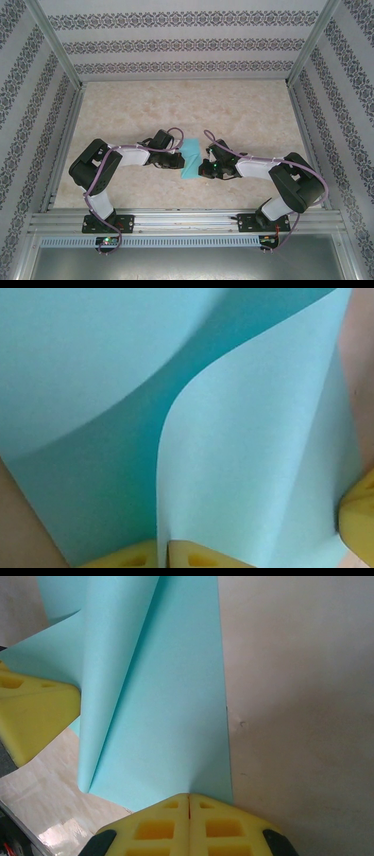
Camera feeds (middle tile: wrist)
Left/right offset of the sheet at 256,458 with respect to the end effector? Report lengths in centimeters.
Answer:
right: 2.3
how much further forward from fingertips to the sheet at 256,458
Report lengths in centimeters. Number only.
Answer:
2.1
